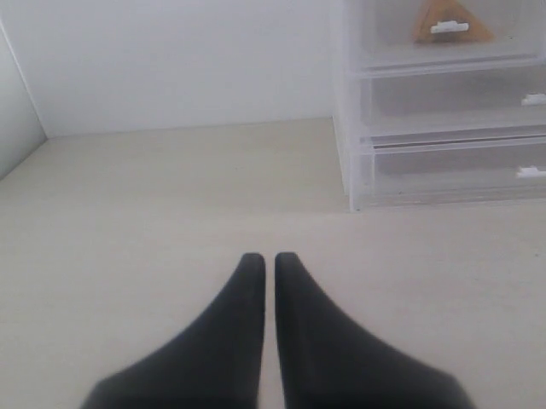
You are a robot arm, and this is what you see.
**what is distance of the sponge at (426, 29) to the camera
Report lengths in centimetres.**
38.2 cm.

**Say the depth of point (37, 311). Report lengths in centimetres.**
37.1 cm, roughly.

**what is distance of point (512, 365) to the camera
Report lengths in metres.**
It's 0.288 m away.

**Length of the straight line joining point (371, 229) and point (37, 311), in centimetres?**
That's roughly 31.8 cm.

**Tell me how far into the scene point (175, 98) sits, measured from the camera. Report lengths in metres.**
Its depth is about 0.674 m.

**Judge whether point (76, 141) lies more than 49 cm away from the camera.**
Yes.

